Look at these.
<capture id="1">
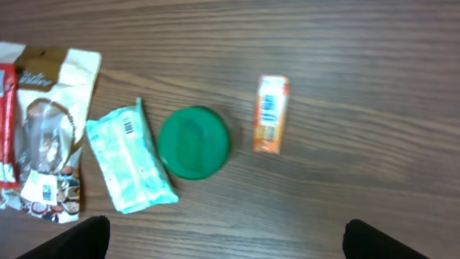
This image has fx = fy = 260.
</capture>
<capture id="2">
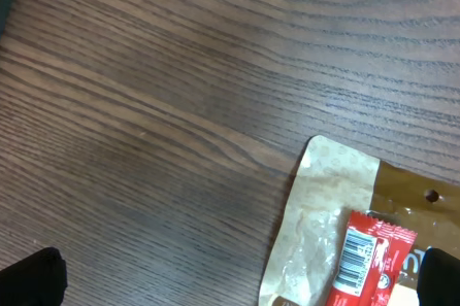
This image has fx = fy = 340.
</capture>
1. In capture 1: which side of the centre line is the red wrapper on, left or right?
Left.
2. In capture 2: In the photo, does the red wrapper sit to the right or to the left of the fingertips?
Right.
